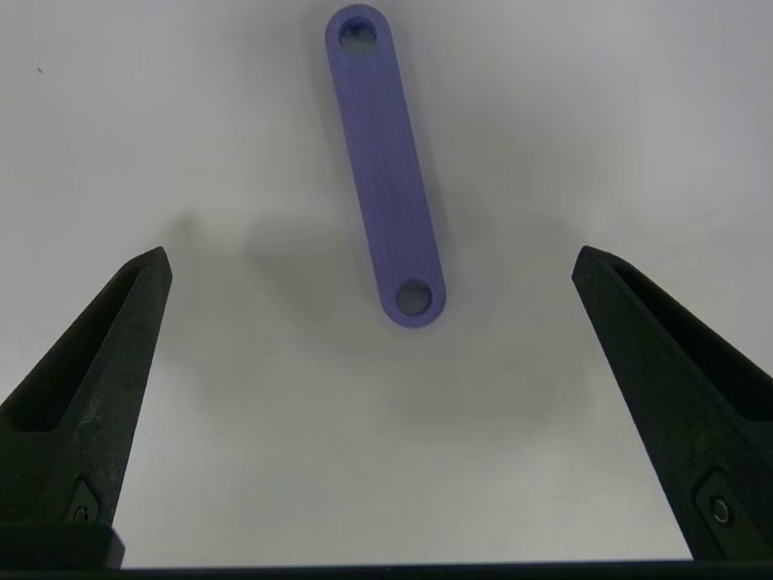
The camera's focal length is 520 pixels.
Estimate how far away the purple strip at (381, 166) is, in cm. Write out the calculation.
Physical span ≈ 1.8 cm
Edges: (352, 173), (417, 159)
Apparent span = √((417 − 352)² + (173 − 159)²) = 66 px
Depth = focal length × physical span ÷ apparent span = 520 × 1.8 ÷ 66 = 14.2 cm
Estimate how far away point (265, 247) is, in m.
0.15
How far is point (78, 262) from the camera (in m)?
0.15
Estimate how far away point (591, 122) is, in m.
0.14
